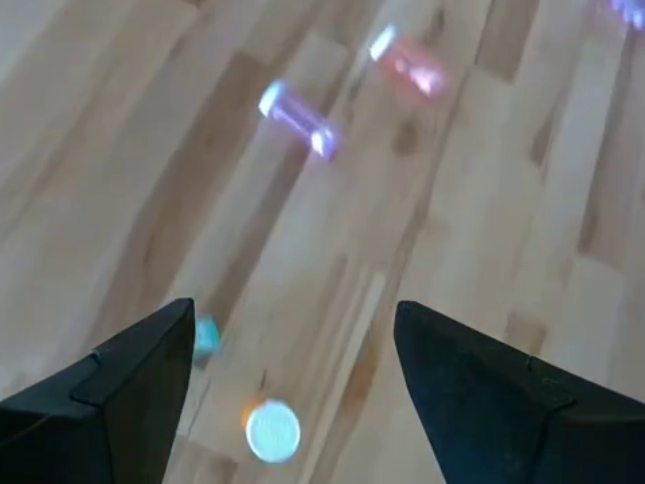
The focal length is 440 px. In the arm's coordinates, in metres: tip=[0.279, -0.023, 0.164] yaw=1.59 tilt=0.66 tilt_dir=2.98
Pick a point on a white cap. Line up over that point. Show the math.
White cap: at (274, 422)
Spot straight below the gripper: (241, 357)
Offset right in the image ~ 0.011 m
Offset up in the image ~ -0.034 m
Image right, in the arm's axes = (cos(yaw), sin(yaw)) = (cos(1.59), sin(1.59)) = (-0.019, 1.000)
Image up, in the arm's axes = (-sin(yaw), cos(yaw)) = (-1.000, -0.019)
Move = offset right * image right + offset up * image up = 0.011 * (-0.019, 1.000) + (-0.034) * (-1.000, -0.019) = (0.034, 0.012) m
Target = tip + move = (0.279, -0.023) + (0.034, 0.012) = (0.313, -0.011) m
Length of the move = sqrt(0.034**2 + 0.012**2) = 0.036 m
Already lined up (within 0.02 m)? 0.036 >= 0.02, so no
